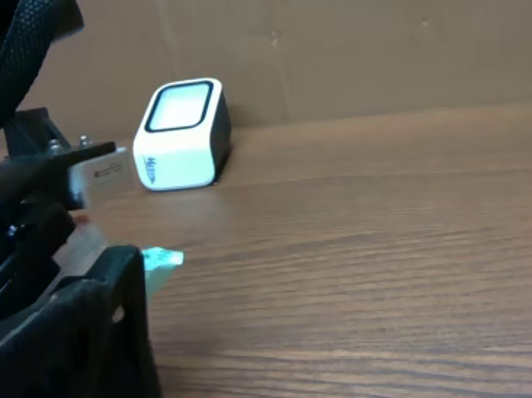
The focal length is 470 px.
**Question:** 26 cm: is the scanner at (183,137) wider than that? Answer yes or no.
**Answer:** no

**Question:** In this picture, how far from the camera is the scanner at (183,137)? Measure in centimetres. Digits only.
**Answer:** 51.0

